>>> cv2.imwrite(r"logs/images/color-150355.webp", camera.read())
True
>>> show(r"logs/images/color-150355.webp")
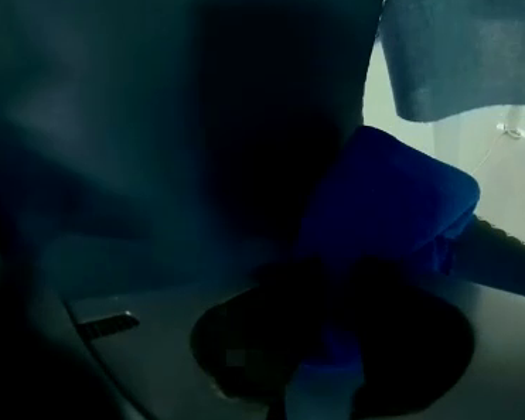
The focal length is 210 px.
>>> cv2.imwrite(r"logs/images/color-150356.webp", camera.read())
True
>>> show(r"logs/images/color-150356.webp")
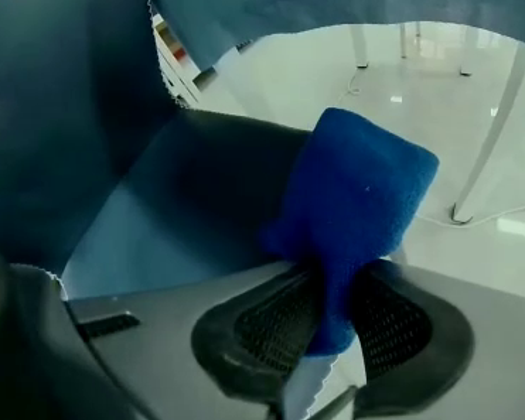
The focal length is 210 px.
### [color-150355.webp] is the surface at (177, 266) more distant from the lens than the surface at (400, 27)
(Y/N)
Y

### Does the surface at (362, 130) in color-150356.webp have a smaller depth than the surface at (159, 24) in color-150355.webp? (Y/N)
N

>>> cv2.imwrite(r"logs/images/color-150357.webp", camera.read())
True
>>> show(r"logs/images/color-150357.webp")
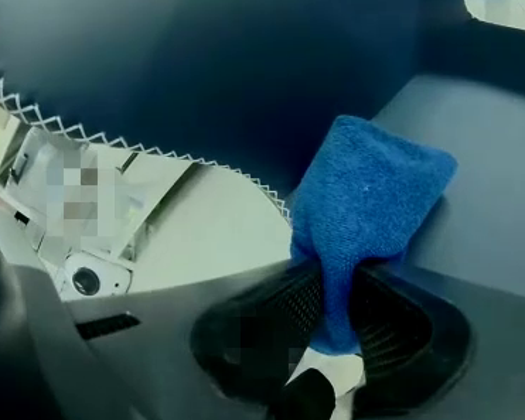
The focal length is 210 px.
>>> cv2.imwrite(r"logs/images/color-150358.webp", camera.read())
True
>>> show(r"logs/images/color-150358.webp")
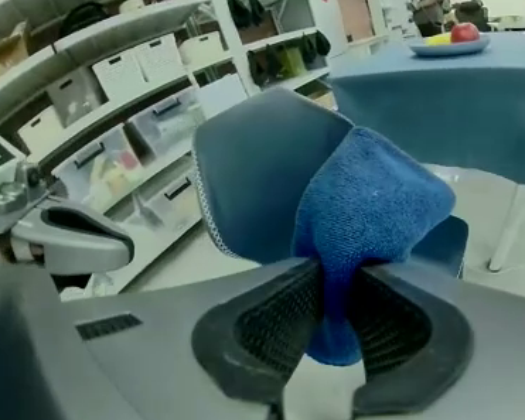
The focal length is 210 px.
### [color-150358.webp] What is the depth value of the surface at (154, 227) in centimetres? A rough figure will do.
Around 134 centimetres

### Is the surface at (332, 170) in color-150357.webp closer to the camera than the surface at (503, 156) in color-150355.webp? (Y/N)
Y

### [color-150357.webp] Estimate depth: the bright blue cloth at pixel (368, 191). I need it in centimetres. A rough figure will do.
Around 10 centimetres

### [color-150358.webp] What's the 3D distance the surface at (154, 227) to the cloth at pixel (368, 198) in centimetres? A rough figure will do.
Around 142 centimetres

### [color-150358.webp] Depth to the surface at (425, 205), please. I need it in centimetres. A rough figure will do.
Around 9 centimetres

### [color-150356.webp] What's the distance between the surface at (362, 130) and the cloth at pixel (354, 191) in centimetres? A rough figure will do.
Around 4 centimetres

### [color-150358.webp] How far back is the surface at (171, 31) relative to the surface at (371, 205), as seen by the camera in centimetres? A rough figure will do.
Around 131 centimetres

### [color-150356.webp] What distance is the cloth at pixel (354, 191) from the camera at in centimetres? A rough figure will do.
Around 10 centimetres

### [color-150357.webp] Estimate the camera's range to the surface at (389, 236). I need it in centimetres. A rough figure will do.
Around 9 centimetres

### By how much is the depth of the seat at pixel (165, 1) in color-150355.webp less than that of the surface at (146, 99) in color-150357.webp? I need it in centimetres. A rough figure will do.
6 centimetres

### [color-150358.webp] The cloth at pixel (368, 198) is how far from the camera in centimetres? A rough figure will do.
Around 10 centimetres

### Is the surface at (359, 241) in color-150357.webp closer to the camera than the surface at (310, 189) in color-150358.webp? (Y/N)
Y

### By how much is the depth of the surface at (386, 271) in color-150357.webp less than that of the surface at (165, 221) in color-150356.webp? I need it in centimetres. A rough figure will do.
15 centimetres

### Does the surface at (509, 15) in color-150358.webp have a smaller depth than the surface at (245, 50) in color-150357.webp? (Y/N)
N

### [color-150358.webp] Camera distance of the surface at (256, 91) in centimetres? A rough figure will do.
Around 143 centimetres

